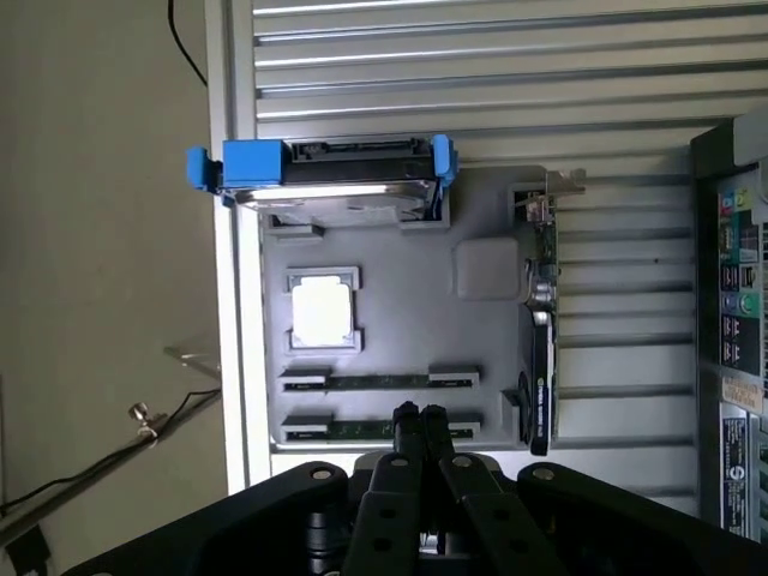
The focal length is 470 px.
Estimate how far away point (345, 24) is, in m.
0.360
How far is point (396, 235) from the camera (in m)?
0.353
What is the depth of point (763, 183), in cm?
28.7
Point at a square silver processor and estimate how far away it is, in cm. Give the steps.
Pixel: (324, 330)
Endpoints: (324, 268), (324, 354)
Size in pixels = 354 − 268 = 86 px
Physical size ≈ 6.4 cm
Distance from the camera = focal length × physical size ÷ size in pixels = 470 × 6.4 ÷ 86 = 35.0 cm
